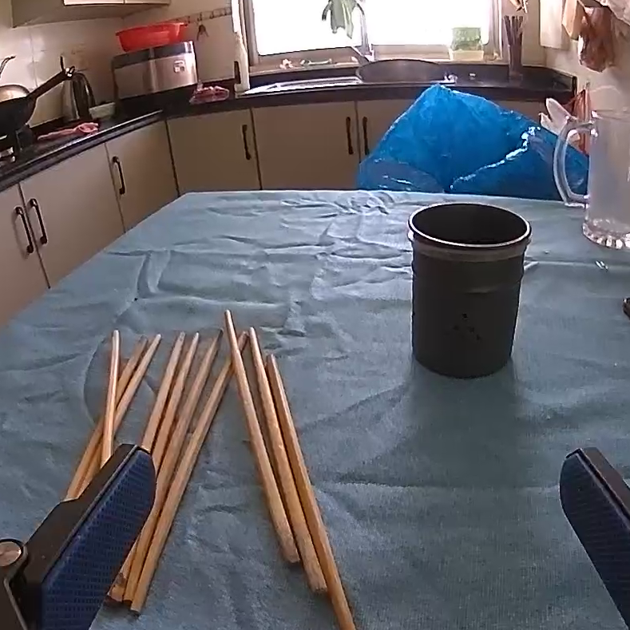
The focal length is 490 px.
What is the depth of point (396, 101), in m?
1.477
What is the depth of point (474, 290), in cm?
29.5
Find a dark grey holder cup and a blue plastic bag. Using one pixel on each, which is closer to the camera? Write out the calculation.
Dark grey holder cup: pixel (466, 247), depth ≈ 28.0 cm
Blue plastic bag: pixel (453, 142), depth ≈ 88.4 cm
Comparison: 28.0 < 88.4
Closer: dark grey holder cup
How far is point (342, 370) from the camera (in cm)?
34.5
